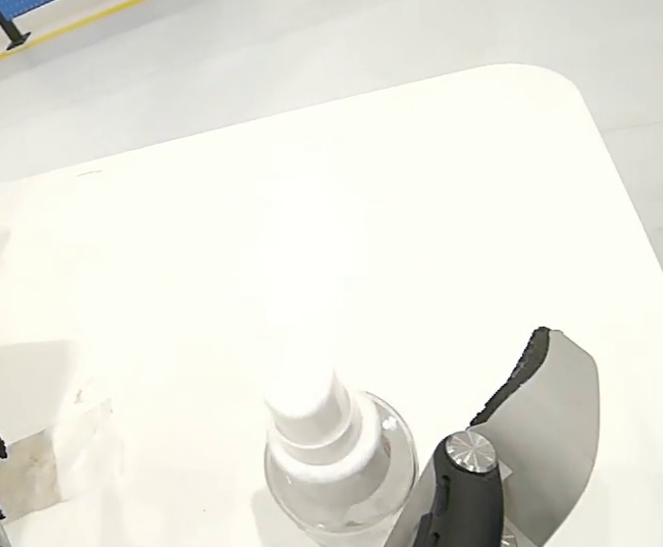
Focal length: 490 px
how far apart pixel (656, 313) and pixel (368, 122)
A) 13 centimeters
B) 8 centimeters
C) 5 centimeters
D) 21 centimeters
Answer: D
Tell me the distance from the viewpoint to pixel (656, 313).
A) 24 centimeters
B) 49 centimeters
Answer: A
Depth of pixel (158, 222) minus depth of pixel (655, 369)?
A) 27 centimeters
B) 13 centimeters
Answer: B
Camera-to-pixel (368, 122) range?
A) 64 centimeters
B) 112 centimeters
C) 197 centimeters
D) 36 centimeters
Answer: D
